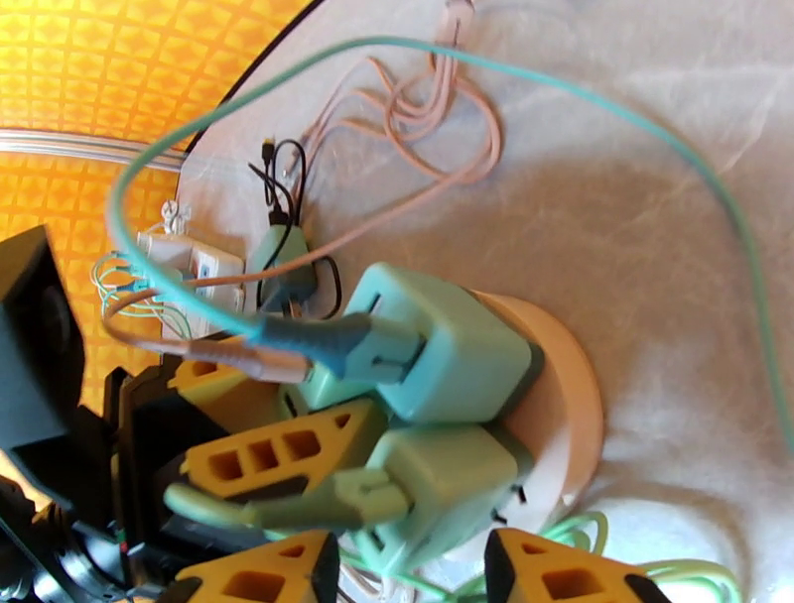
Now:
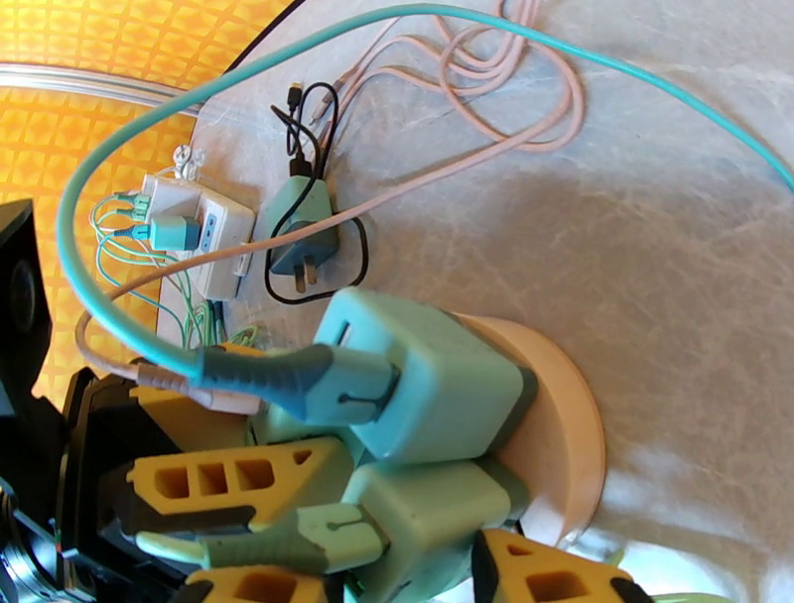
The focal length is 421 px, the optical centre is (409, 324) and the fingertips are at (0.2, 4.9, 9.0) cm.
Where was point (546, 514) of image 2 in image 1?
[547, 477]
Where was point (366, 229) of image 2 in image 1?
[338, 267]
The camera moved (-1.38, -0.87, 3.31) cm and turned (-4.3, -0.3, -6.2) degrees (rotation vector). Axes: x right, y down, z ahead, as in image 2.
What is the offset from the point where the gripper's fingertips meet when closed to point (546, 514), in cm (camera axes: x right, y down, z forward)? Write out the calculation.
In image 1: (547, 477)
Lens distortion: too large to triangulate
Estimated depth ≈ 10.2 cm
Right of the camera ≈ 3.8 cm
Down from the camera ≈ 5.2 cm
Offset = (right, down, depth) - fingertips = (3.8, 5.2, 10.2) - (0.2, 4.9, 9.0) = (3.6, 0.3, 1.2) cm
Between the fingers? maybe
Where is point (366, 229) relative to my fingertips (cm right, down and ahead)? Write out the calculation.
In image 1: (338, 267)
Lens distortion: small
Corrected for the turn = (338, 267) rotated by (4.3, 0.3, 6.2) degrees = (348, 227)
Shift in x = 348 - 366 = -18 px
Pixels from centre = 348 - 409 = -61 px
Depth = (focal length × move right - pixels from centre × move ahead) / shift = (421 × (-1.38) - (-61) × 3.31) / (-18) = (-580.98 - (-201.91)) / (-18) = -379.07 / (-18) = 21.1 cm
Right of the camera = (x - centre x) × depth / focal length = (366 - 409) × 21.1 / 421 = -2.2 cm
Down from the camera = (y - centre y) × depth / focal length = (229 - 324) × 21.1 / 421 = -4.8 cm
Offset = (right, down, depth) - fingertips = (-2.2, -4.8, 21.1) - (0.2, 4.9, 9.0) = (-2.4, -9.7, 12.1) cm
Between the fingers? no
